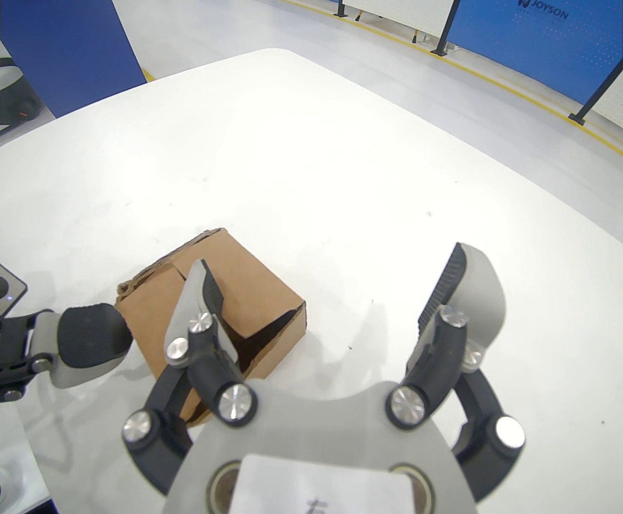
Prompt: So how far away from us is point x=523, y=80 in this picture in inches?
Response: 88.6 in

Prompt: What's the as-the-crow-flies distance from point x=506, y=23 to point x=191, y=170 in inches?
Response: 124.5 in

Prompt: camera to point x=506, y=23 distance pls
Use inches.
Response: 76.5 in

